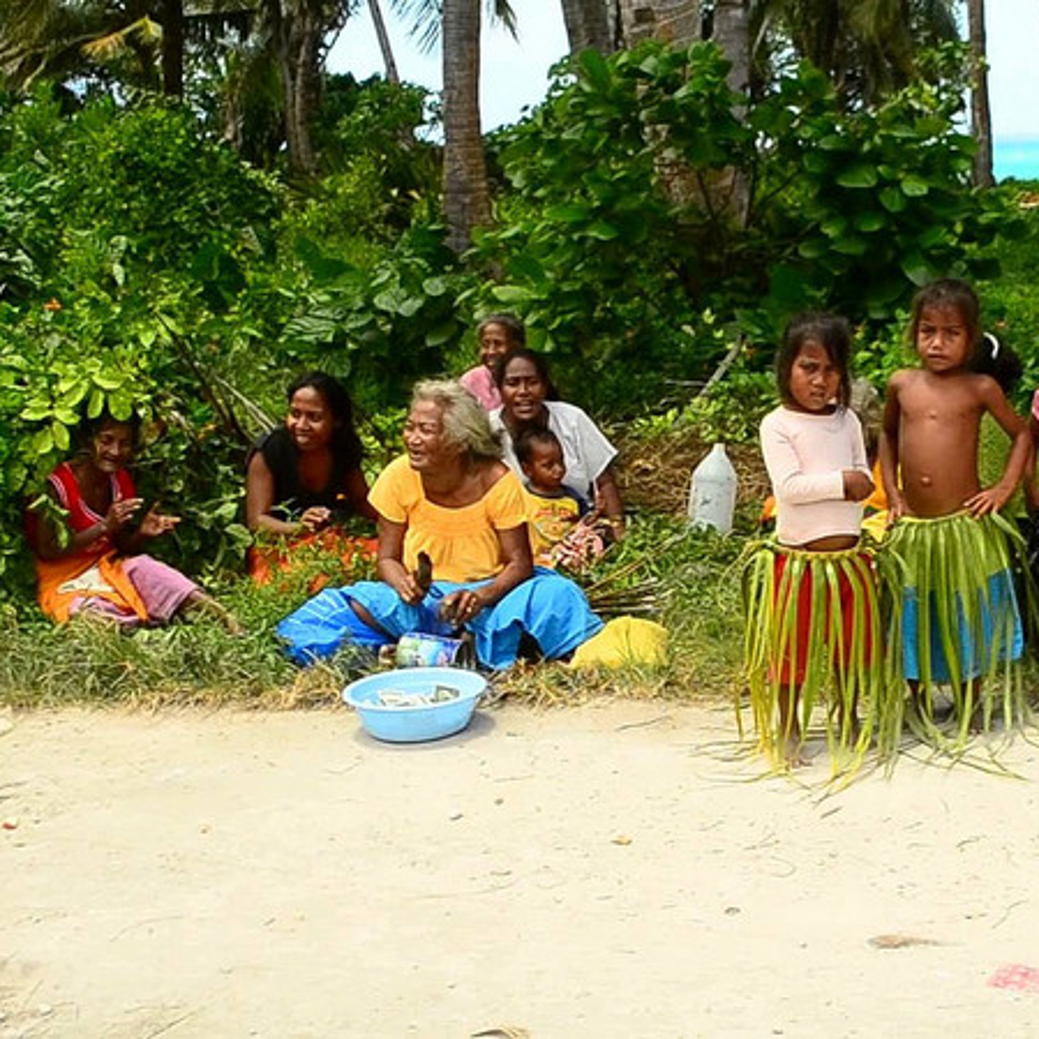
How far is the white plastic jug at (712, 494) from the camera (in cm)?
608.2
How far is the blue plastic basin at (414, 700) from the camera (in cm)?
450.0
